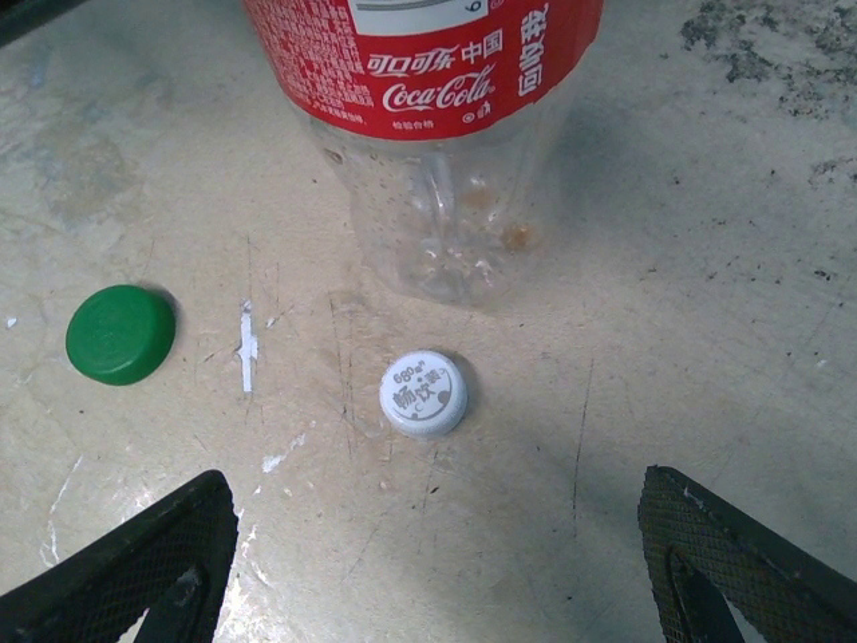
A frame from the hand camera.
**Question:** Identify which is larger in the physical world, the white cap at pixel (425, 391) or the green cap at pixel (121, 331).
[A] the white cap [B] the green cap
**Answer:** B

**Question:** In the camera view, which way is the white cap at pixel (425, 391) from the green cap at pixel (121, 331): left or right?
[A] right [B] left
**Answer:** A

